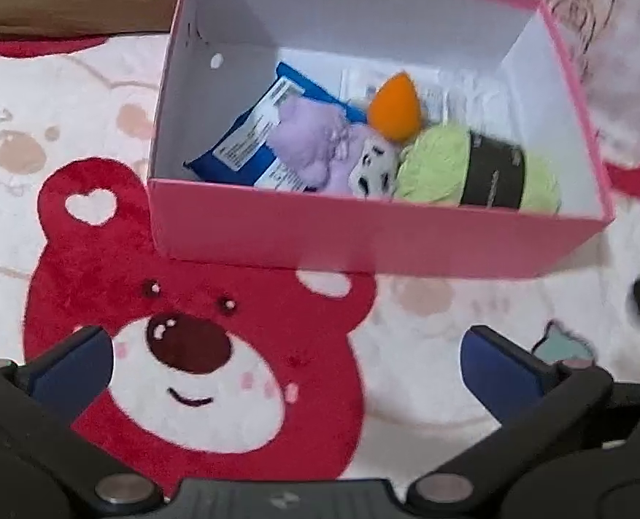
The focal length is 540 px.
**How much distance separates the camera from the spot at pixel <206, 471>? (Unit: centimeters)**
approximately 30.2 cm

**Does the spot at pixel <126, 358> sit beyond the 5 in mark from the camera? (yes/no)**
yes

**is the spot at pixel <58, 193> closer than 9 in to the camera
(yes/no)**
no

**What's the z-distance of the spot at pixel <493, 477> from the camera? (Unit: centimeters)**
approximately 6.6 cm

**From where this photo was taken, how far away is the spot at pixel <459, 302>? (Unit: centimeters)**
approximately 38.5 cm

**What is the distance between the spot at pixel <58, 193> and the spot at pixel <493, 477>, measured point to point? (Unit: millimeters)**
approximately 364 mm

